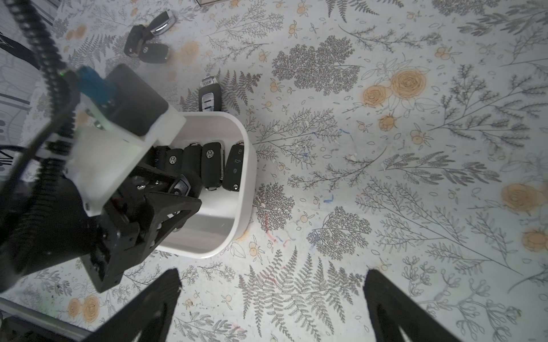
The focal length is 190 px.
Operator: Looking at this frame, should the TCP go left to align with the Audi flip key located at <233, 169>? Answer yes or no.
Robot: yes
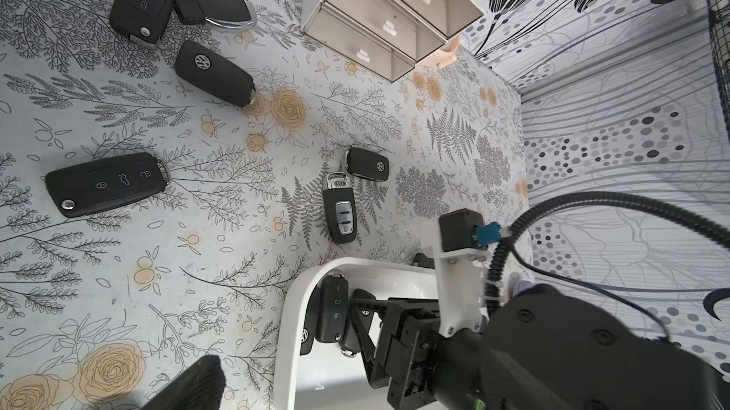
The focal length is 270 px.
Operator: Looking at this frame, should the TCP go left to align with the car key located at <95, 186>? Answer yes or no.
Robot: yes
